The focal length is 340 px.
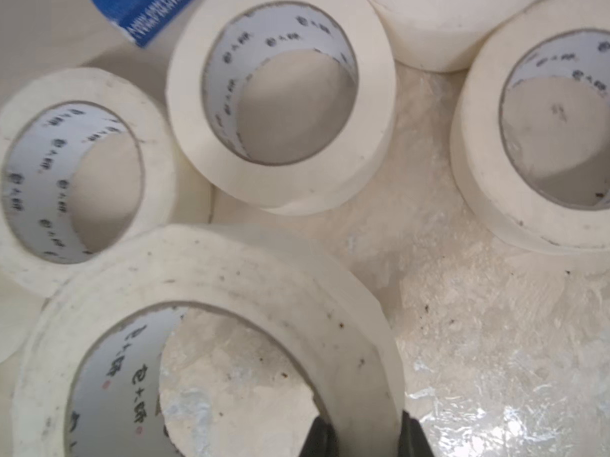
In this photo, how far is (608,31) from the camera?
140 mm

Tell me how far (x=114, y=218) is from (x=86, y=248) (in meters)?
0.02

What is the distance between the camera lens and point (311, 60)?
0.22m

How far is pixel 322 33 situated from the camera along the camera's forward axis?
19.5 centimetres

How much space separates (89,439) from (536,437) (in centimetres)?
20.1

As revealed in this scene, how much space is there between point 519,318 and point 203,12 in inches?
9.01

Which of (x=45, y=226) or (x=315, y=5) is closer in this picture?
(x=315, y=5)

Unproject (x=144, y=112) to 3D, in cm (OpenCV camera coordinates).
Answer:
(-8.0, -5.6, 19.7)

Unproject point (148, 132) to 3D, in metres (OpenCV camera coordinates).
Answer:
(-0.078, -0.045, 0.195)

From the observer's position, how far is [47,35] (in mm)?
265

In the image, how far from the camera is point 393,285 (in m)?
0.19

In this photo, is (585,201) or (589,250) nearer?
(589,250)

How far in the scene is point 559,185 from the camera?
170 mm

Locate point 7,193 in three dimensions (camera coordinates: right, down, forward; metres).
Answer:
(-0.156, -0.016, 0.216)

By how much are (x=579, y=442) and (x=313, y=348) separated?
0.18 m

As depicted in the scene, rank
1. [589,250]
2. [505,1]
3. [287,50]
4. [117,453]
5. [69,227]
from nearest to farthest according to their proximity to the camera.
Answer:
[117,453] → [589,250] → [505,1] → [287,50] → [69,227]

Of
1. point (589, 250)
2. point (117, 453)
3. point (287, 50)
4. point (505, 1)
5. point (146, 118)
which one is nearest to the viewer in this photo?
point (117, 453)

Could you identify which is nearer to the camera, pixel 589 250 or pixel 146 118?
pixel 589 250

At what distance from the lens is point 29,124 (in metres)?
0.21

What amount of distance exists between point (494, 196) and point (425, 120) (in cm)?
6.8

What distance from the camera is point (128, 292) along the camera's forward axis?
99mm

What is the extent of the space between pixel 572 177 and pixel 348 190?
12.8cm

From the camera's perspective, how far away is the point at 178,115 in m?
0.19
